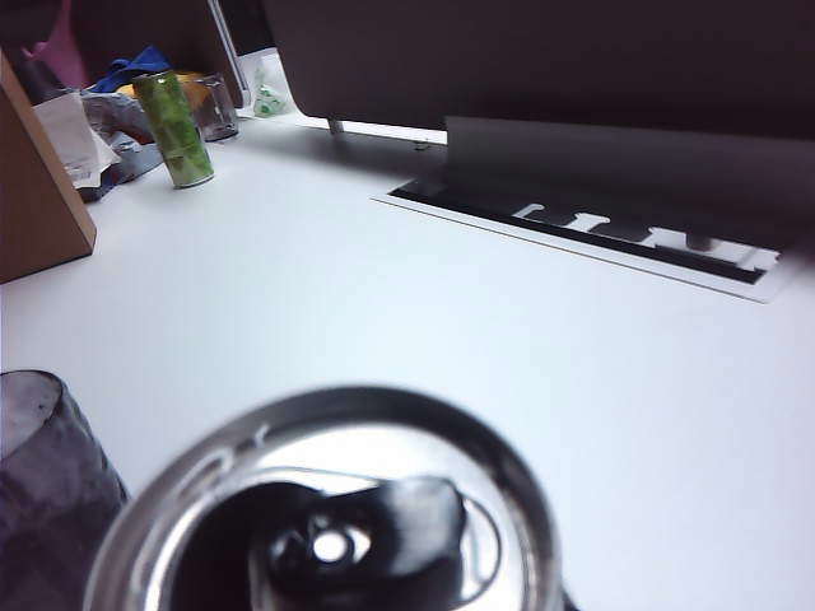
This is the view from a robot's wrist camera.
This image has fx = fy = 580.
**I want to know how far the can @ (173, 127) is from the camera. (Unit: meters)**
0.75

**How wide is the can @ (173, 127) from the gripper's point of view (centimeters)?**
5

